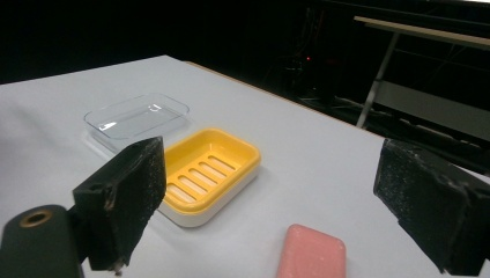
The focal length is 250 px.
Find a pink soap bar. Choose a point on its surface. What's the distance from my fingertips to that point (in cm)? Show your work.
Where the fingertips would meet: at (264, 153), depth ≈ 11.2 cm
Pink soap bar: at (313, 250), depth ≈ 21.1 cm
Ahead = object depth - fingertip depth = 21.1 - 11.2 = 9.9 cm
Right of the fingertips ≈ 4.9 cm
Down from the fingertips ≈ 8.8 cm
Straight-line distance = √(ahead² + right² + down²) = √(9.9² + 4.9² + 8.8²) = 14.1 cm
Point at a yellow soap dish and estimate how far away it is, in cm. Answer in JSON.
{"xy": [212, 160], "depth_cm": 32.8}
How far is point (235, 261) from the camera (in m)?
0.227
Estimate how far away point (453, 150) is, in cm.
165.9
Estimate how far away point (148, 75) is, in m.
0.568
